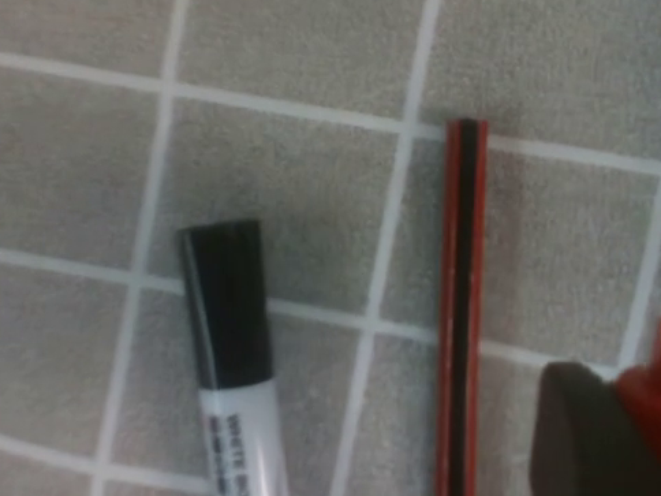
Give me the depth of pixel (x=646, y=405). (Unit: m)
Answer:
It's roughly 0.099 metres from the lens.
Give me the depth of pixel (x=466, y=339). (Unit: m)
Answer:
It's roughly 0.158 metres from the lens.
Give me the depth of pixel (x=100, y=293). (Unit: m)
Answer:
It's roughly 0.171 metres from the lens.
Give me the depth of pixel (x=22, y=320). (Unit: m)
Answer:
It's roughly 0.173 metres from the lens.
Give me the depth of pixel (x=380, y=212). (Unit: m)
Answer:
It's roughly 0.163 metres from the lens.
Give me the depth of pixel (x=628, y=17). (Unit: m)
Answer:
It's roughly 0.154 metres from the lens.
